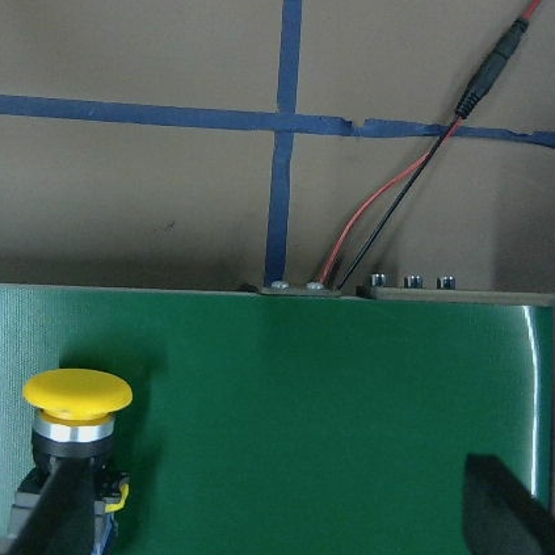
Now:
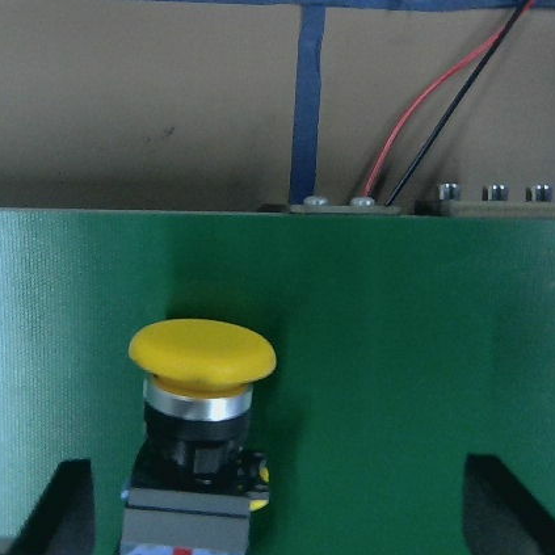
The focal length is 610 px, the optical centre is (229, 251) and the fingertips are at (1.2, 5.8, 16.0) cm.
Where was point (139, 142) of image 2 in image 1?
[147, 232]
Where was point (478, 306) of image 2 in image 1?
[390, 369]
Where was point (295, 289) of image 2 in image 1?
[250, 352]
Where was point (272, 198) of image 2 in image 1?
[250, 279]
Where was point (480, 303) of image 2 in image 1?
[393, 367]
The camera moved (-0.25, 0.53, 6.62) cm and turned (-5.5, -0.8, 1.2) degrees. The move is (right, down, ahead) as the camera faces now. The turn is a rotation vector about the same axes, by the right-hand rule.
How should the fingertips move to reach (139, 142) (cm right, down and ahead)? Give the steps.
Same point in image 1: (147, 232)
Lens distortion: small
Without the rotation = (147, 232) rotated by (5.5, 0.8, -1.2) degrees = (154, 175)
Parallax in y = 175 - 142 = 33 px
Pixels from centre = 175 - 251 = -76 px
Depth = (focal length * move down - pixels from centre * move ahead) / parallax = (610 * 0.53 - (-76) * 6.62) / 33 = (323.3 - (-503.12)) / 33 = 826.42 / 33 = 25.0 cm
Right of the camera = (x - centre x) * depth / focal length = (139 - 229) * 25.0 / 610 = -3.7 cm
Down from the camera = (y - centre y) * depth / focal length = (142 - 251) * 25.0 / 610 = -4.5 cm
Offset = (right, down, depth) - fingertips = (-3.7, -4.5, 25.0) - (1.2, 5.8, 16.0) = (-4.9, -10.3, 9.0) cm
Between the fingers? no
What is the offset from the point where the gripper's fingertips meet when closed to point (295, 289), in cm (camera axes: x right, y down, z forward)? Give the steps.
Same point in image 1: (250, 352)
Lens distortion: too large to triangulate
Estimated depth ~ 18.5 cm
Right of the camera = (x - centre x) * depth / focal length = (295 - 229) * 18.5 / 610 = 2.0 cm
Down from the camera = (y - centre y) * depth / focal length = (289 - 251) * 18.5 / 610 = 1.2 cm
Offset = (right, down, depth) - fingertips = (2.0, 1.2, 18.5) - (1.2, 5.8, 16.0) = (0.8, -4.6, 2.5) cm
Between the fingers? no
